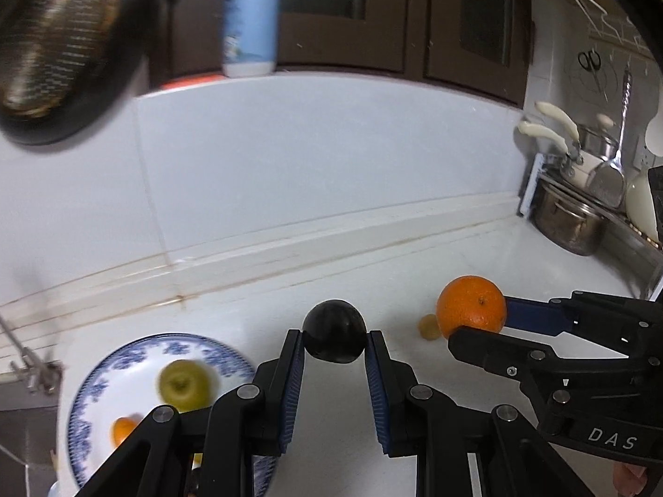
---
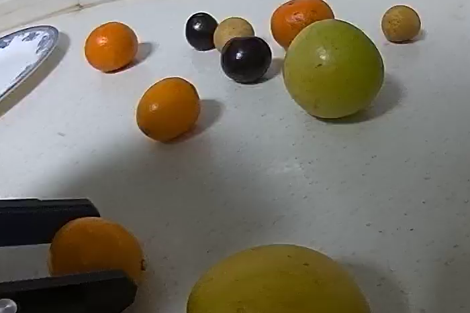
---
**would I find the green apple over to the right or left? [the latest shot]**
right

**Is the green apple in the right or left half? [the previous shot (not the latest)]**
left

